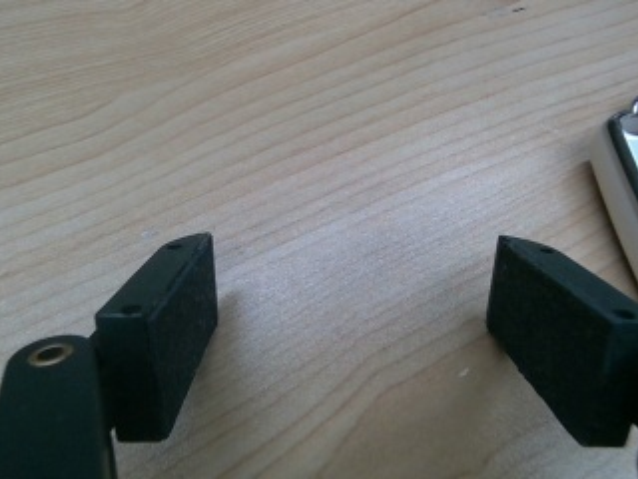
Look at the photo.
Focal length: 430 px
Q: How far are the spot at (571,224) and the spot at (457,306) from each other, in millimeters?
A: about 60 millimeters
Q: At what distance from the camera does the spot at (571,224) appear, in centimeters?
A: about 16.7 centimeters
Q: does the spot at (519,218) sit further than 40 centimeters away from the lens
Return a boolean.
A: false
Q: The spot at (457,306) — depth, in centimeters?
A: about 14.8 centimeters
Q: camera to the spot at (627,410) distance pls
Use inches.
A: about 2.9 inches
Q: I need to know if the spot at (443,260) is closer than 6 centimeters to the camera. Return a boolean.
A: false
